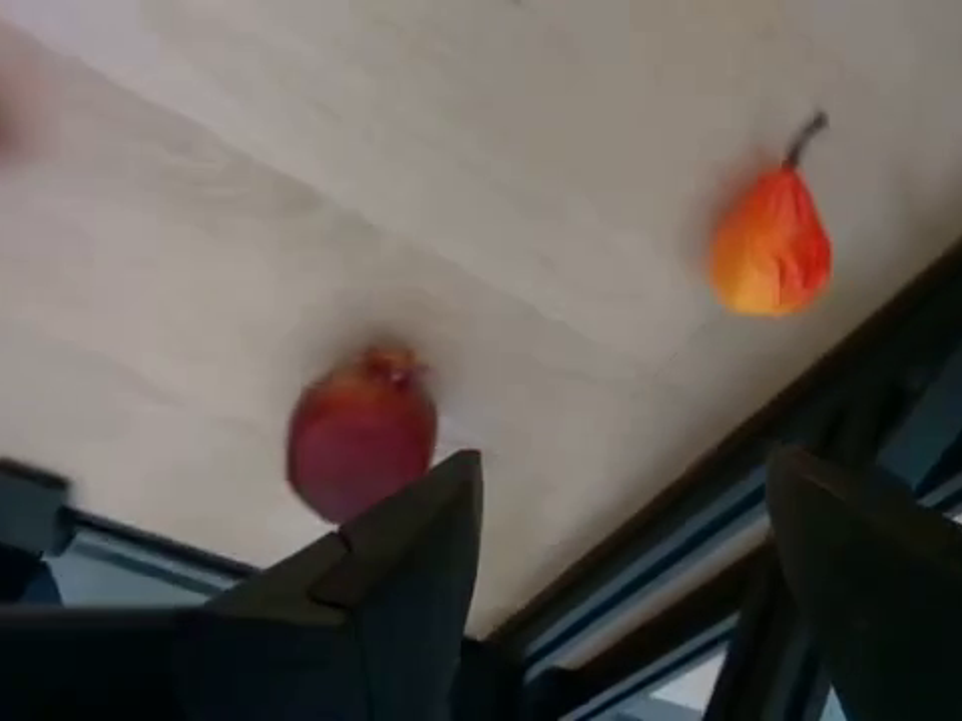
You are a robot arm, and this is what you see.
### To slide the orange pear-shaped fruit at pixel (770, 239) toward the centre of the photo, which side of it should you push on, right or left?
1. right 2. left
1

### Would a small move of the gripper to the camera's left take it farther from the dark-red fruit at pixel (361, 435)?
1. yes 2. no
2

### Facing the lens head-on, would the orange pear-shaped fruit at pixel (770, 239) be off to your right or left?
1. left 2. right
1

